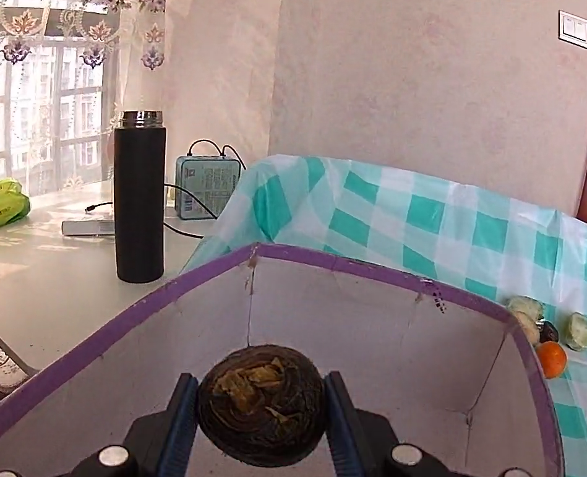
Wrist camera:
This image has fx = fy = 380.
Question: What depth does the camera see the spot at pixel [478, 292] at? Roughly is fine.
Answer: 53 centimeters

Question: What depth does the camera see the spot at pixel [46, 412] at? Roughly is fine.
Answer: 15 centimeters

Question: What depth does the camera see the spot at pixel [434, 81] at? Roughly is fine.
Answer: 90 centimeters

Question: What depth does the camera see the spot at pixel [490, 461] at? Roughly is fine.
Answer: 21 centimeters

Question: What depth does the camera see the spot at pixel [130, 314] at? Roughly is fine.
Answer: 22 centimeters

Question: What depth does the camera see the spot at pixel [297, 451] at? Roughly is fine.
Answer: 10 centimeters

